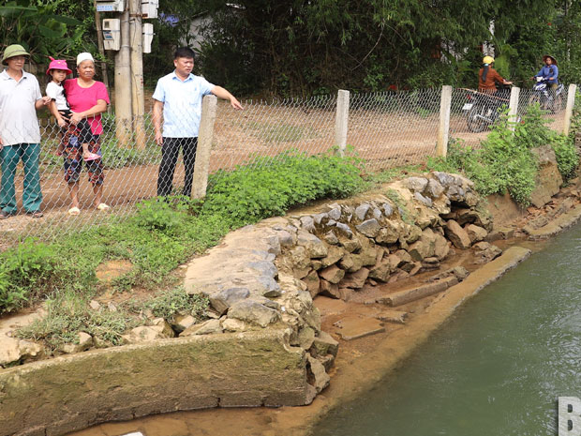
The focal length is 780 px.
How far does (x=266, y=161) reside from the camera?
880 centimetres

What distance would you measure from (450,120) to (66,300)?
7.43 m

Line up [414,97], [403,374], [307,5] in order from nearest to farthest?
[403,374] < [414,97] < [307,5]

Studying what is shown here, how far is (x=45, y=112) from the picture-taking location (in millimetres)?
12380

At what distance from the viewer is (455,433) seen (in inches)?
215

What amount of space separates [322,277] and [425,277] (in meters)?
1.51

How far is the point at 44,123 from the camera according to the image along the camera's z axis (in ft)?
38.3

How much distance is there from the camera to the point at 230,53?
58.3 ft

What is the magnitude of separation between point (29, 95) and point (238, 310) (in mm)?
3098

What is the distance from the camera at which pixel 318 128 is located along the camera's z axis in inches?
373

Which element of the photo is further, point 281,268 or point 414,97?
point 414,97

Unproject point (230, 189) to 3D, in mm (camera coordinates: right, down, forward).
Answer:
(-580, -286, 7933)

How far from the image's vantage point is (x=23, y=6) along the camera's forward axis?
451 inches

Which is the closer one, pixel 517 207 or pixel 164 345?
pixel 164 345

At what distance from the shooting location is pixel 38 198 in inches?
299

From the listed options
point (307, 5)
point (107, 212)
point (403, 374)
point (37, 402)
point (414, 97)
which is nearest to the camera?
point (37, 402)

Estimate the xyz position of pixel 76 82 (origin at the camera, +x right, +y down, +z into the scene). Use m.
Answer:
(-2.00, -1.29, 7.65)

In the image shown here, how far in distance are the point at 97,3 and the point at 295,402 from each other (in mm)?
6532

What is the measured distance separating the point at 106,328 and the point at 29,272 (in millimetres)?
773

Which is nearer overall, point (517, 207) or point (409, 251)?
point (409, 251)

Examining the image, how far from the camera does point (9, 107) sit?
24.3 ft

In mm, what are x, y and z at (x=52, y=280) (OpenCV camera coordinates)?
(-1722, 448, 6054)

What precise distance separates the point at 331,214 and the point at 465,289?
1.69 meters
